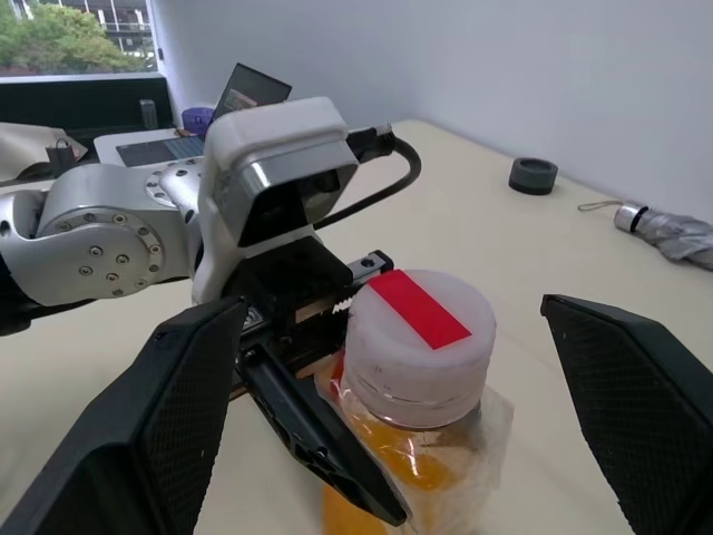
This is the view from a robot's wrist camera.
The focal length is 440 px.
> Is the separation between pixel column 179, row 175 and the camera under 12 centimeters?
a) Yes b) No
b
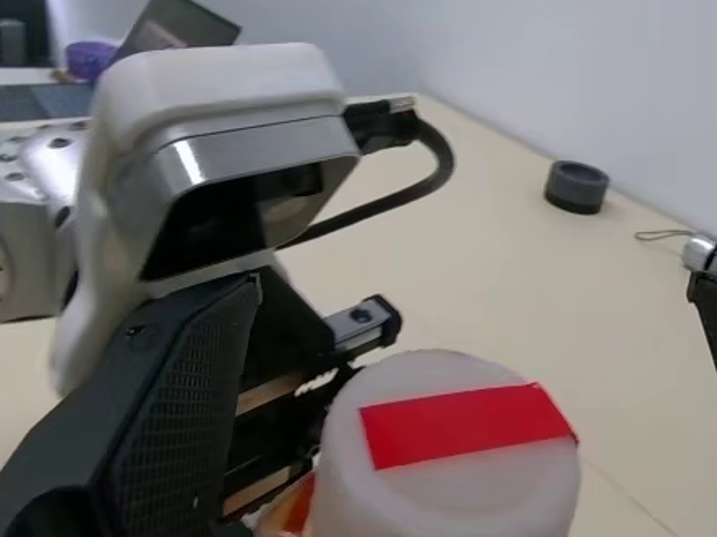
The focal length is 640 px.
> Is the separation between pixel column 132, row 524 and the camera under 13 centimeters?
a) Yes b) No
a
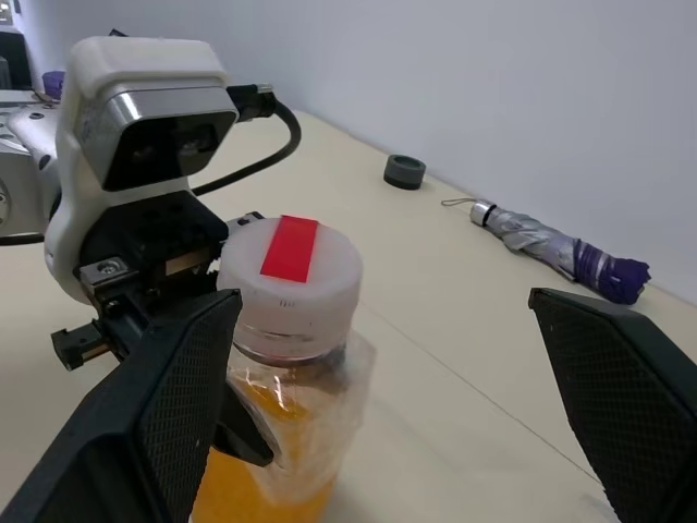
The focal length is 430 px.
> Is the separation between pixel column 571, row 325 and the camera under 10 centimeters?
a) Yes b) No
a
